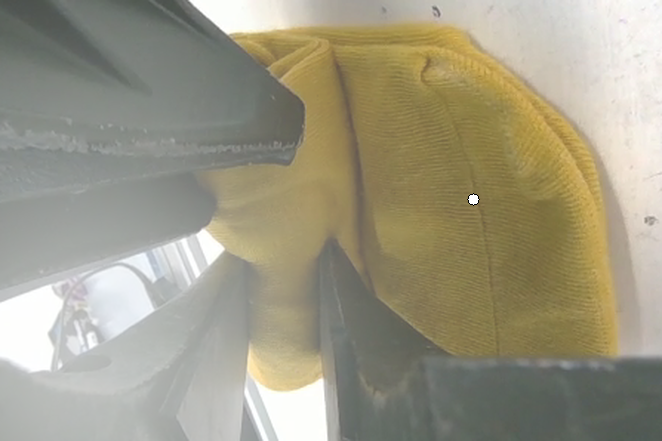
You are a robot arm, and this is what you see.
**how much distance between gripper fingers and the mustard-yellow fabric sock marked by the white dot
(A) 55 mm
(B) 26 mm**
A

